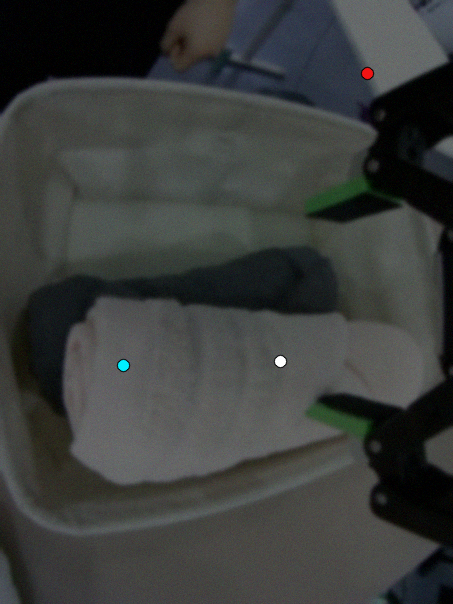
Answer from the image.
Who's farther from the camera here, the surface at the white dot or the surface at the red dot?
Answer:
surface at the red dot
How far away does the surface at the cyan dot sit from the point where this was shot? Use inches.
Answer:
3.9
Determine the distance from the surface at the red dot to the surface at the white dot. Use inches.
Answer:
22.6
